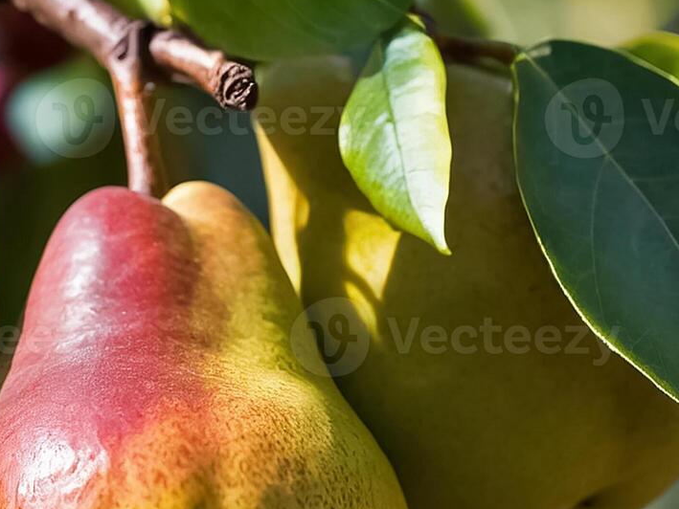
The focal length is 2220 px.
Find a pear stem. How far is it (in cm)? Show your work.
Location: (137, 110)
Endpoints: (127, 31), (147, 193)
Size in the image = sqrt((147 - 127)^2 + (193 - 31)^2) = 163 px
Physical size ≈ 2.9 cm
Distance from the camera = focal length * physical size / size in the image = 2220 * 2.9 / 163 = 39.5 cm
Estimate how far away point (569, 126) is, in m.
0.383
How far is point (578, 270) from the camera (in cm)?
36.0
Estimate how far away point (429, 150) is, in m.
0.359
